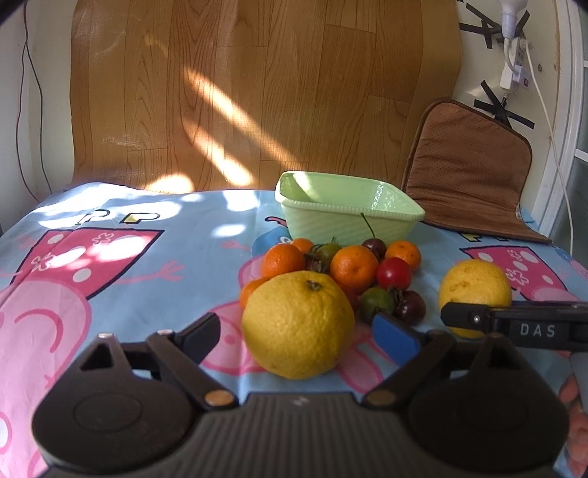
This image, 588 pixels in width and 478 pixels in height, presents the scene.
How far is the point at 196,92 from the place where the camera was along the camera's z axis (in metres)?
0.396

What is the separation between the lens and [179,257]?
0.263 m

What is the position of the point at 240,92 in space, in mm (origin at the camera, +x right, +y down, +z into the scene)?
(-102, -274, 403)

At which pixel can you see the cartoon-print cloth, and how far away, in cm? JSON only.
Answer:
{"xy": [110, 264], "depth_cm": 23.6}

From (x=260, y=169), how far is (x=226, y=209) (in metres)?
0.144

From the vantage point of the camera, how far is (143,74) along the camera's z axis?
1.170 feet

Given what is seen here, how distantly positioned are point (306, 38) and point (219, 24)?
0.151 meters

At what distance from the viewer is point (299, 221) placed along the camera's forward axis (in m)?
0.294

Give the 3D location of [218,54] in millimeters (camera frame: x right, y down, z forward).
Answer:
(-138, -336, 361)

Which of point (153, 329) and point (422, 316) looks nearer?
point (153, 329)

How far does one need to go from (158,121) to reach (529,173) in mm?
899

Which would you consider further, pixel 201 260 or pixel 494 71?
pixel 494 71

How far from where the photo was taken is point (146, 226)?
0.317m

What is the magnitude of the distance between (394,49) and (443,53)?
10.3 centimetres

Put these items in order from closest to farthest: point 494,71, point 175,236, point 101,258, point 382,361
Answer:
point 382,361 < point 101,258 < point 175,236 < point 494,71

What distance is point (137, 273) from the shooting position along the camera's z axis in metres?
0.231

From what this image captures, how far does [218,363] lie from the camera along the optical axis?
0.162 metres

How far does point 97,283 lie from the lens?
20.8 cm
